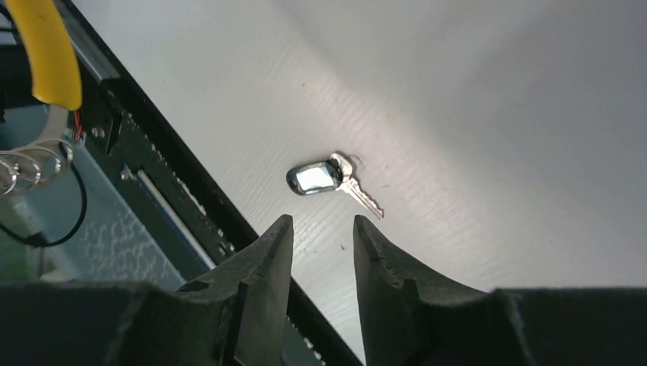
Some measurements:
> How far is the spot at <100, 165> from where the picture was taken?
Depth: 15.9 in.
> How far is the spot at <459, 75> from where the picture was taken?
Depth: 6.4 in.
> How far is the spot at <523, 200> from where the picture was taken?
Depth: 6.6 in.
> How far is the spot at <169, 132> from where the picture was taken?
Depth: 12.5 in.
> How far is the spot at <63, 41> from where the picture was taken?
Depth: 5.9 in.
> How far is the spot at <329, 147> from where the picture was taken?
Depth: 8.6 in.
